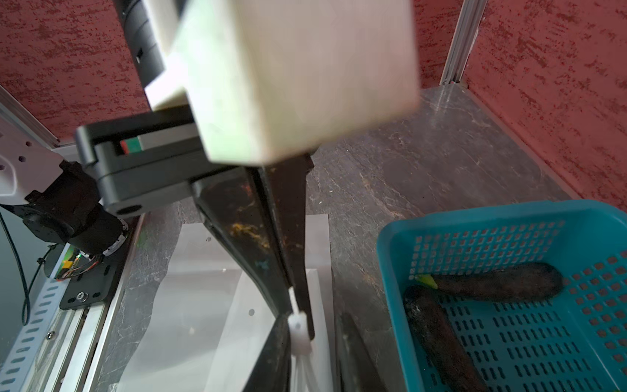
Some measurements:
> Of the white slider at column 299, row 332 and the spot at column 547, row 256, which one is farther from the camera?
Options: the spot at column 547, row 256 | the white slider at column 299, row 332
the spot at column 547, row 256
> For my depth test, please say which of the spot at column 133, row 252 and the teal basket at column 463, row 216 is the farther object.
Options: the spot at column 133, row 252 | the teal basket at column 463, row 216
the spot at column 133, row 252
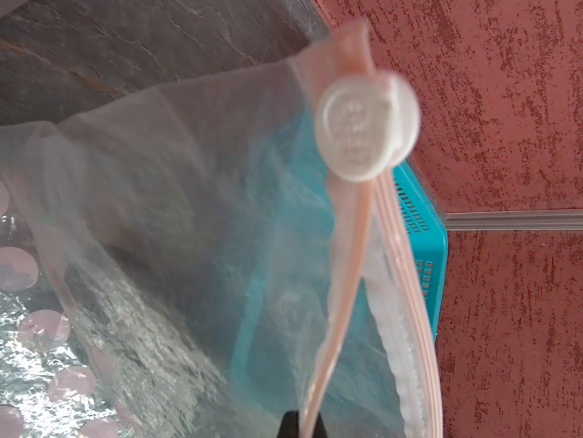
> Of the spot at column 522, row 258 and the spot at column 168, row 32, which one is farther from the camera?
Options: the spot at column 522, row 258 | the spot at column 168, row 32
the spot at column 522, row 258
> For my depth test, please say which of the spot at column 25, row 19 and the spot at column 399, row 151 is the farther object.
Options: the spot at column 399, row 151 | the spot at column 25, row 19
the spot at column 25, row 19
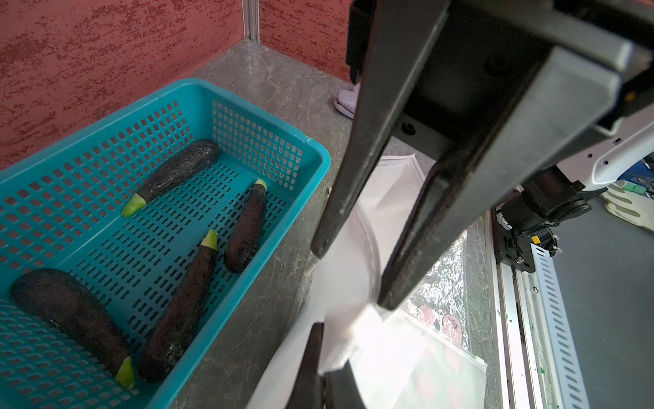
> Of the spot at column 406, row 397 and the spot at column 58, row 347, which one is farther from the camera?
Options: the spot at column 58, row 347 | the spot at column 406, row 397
the spot at column 406, row 397
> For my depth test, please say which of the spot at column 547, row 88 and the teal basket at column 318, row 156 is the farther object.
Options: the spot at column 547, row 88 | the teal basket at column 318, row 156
the teal basket at column 318, row 156
